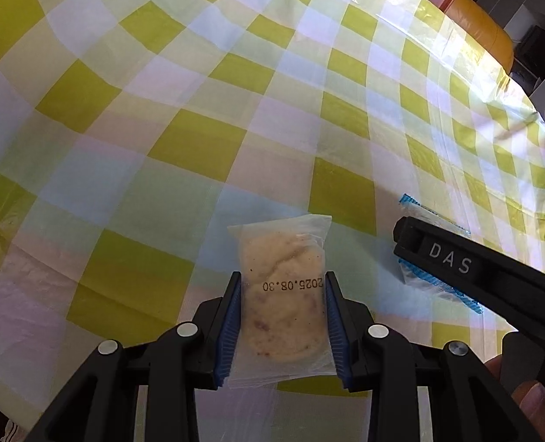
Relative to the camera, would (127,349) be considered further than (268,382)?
No

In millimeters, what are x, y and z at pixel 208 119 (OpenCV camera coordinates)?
(-50, -77, 192)

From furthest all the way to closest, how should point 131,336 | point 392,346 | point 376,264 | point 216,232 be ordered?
point 376,264 → point 216,232 → point 131,336 → point 392,346

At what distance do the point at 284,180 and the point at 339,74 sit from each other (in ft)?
0.676

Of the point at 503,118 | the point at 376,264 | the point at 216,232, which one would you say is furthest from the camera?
the point at 503,118

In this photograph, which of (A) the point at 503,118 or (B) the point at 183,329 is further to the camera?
(A) the point at 503,118

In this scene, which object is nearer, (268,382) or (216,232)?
(268,382)

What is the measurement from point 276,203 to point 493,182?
379mm

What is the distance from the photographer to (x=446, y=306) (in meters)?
0.177

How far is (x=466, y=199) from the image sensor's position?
0.271 metres

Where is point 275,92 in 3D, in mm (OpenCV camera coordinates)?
(2, -124, 238)

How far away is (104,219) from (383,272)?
18.2 centimetres

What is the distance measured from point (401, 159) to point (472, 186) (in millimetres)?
149

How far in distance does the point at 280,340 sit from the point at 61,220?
136 mm

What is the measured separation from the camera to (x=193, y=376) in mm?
63

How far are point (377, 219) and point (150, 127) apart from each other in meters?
0.183

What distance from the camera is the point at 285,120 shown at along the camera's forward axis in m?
0.220

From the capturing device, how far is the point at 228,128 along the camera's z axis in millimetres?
195

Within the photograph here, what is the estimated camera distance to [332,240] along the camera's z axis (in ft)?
0.568

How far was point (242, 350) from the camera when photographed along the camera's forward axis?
0.107m

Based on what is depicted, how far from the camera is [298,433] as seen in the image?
0.108 meters

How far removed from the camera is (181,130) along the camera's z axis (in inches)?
7.06

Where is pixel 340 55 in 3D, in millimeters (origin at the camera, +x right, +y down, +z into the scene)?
(91, -228, 310)
